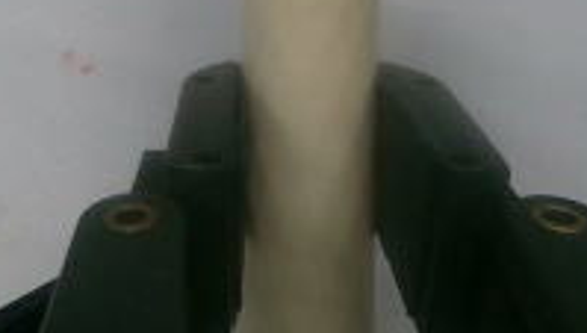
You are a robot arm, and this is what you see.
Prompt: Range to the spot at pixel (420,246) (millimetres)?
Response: about 82 millimetres

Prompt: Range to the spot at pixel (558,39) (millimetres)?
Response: about 167 millimetres

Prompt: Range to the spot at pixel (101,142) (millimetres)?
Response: about 152 millimetres

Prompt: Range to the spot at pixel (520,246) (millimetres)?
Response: about 71 millimetres

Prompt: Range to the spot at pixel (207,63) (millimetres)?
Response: about 160 millimetres

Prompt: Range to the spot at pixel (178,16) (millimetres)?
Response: about 165 millimetres

